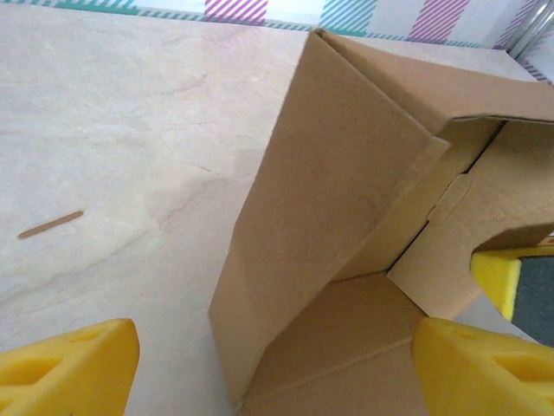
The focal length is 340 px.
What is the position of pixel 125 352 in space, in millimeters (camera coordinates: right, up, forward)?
(-38, -37, 87)

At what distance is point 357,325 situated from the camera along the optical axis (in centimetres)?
22.0

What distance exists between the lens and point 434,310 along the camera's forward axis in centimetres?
22.8

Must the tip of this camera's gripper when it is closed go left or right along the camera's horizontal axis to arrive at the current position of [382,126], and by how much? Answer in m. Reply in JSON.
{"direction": "right", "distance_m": 0.023}

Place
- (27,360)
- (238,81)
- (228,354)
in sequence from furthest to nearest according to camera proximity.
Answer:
(238,81) > (228,354) > (27,360)

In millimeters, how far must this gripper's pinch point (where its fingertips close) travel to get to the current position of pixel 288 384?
115

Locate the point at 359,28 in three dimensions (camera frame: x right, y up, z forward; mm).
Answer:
(141, 292, 544)

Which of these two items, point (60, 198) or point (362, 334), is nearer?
point (362, 334)

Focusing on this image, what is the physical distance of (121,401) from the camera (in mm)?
86

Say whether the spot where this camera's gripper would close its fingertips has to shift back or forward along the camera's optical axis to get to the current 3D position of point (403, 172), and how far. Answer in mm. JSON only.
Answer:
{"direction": "back", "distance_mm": 24}

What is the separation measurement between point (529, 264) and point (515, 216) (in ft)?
0.087

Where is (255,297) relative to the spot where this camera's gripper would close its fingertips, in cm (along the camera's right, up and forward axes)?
(-0.7, 0.1, 3.9)

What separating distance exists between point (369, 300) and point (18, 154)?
11.02 inches

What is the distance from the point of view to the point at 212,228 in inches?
10.03

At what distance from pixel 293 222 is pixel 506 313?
5.64 inches

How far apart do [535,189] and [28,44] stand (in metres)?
0.434

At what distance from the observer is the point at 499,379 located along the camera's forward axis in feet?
0.200

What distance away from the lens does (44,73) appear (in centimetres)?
31.4

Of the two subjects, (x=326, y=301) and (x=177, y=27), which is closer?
(x=326, y=301)

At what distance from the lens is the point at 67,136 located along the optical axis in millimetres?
276

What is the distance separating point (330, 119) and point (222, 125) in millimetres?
254

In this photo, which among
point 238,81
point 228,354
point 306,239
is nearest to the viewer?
point 306,239

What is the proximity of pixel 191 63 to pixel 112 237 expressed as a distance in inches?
9.10

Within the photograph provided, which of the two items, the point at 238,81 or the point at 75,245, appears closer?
the point at 75,245

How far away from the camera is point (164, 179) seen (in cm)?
27.1

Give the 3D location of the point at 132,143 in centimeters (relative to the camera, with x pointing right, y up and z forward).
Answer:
(-11.8, 5.5, 28.6)

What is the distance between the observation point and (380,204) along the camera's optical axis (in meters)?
0.075
